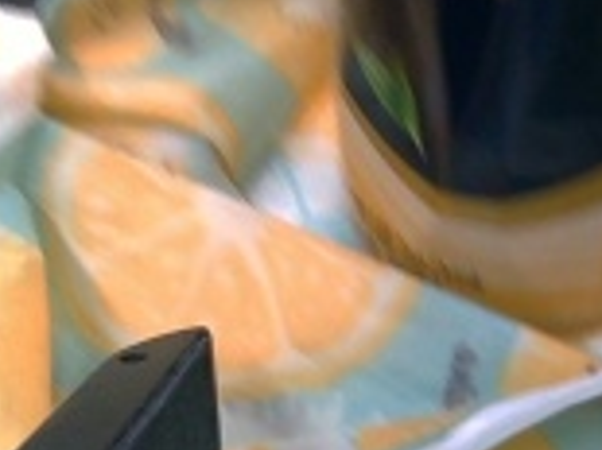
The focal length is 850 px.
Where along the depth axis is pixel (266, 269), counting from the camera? around 10 cm
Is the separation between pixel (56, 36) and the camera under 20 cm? yes
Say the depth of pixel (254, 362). around 10 cm
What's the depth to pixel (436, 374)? around 10 cm
